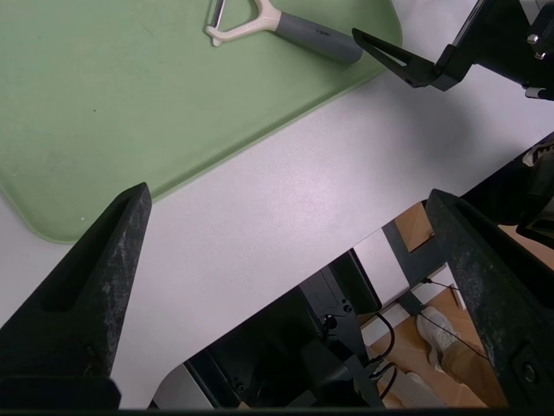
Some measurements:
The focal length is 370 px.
Could you check if the point at <181, 245> is closer to the camera than 20 centimeters? Reply YES or NO. Answer: NO
Looking at this photo, is the point at <416, 135> farther from the camera than the point at <515, 367>? Reply YES or NO. Answer: YES
Give an estimate of the distance between the point at <181, 245> and the point at <447, 36>. Answer in a sentence. Answer: The segment joining the point at <181, 245> and the point at <447, 36> has a length of 35.4 centimeters.
depth from camera for the point at <504, 160>
Answer in a sentence. Answer: Judging by eye, the point at <504, 160> is 45.3 centimeters from the camera.
Is it more than 20 centimeters from the camera to the point at <447, 36>? Reply YES or NO. Answer: YES
The point at <407, 62> or the point at <430, 51>: which one is nearer the camera? Answer in a sentence. Answer: Looking at the point at <407, 62> and the point at <430, 51>, what sits nearer the lens is the point at <407, 62>.
Estimate how far the point at <407, 62> lies from the point at <430, 51> in the physical scene. Answer in a sentence. Answer: From the point at <430, 51> to the point at <407, 62> it is 12.8 centimeters.
